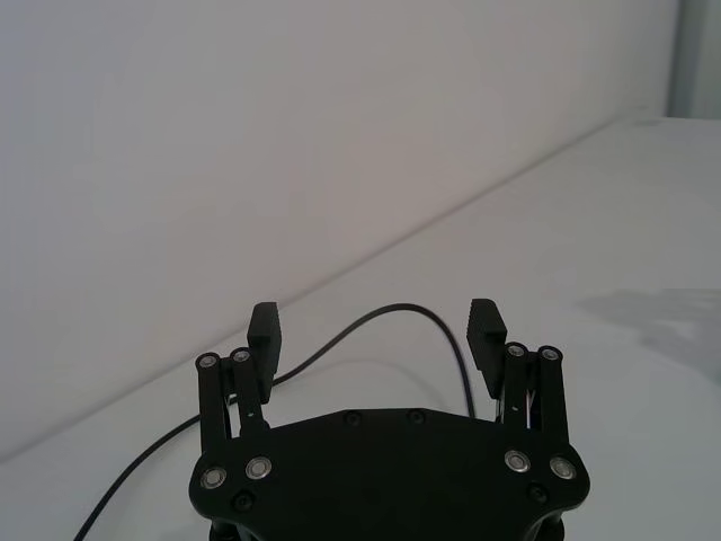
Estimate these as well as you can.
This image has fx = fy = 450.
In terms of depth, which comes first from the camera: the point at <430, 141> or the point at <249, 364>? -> The point at <249, 364>, it seems.
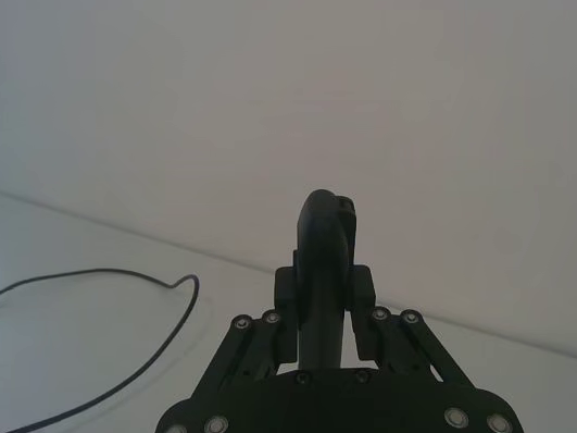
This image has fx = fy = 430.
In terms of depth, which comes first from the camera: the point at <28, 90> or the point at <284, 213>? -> The point at <284, 213>, it seems.
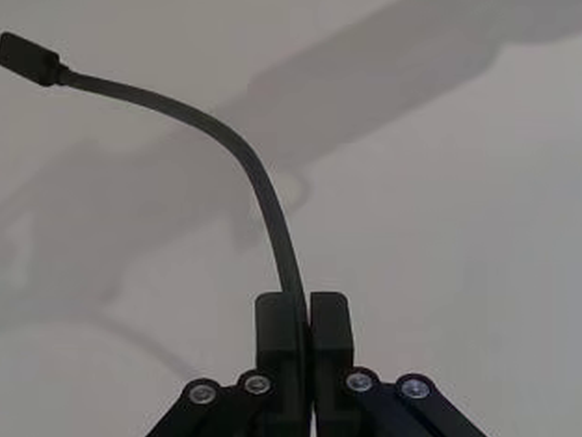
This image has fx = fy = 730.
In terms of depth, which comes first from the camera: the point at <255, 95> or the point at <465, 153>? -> The point at <465, 153>, it seems.
